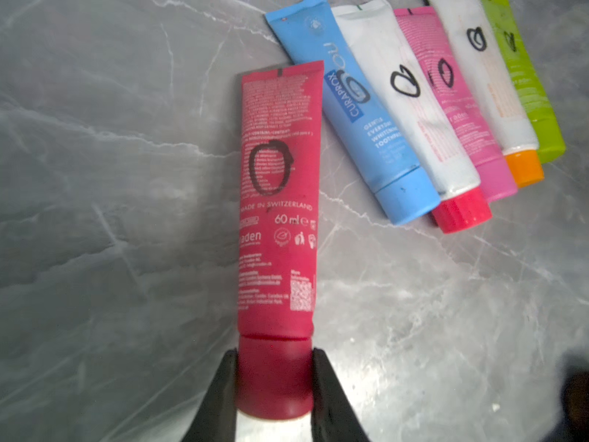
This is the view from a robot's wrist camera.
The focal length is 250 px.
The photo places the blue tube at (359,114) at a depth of 14 centimeters.
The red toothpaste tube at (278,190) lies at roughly 10 centimeters from the camera.
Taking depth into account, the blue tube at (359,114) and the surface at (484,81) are 11 centimeters apart.
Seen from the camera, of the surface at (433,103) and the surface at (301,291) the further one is the surface at (433,103).
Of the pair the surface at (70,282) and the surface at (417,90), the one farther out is the surface at (417,90).
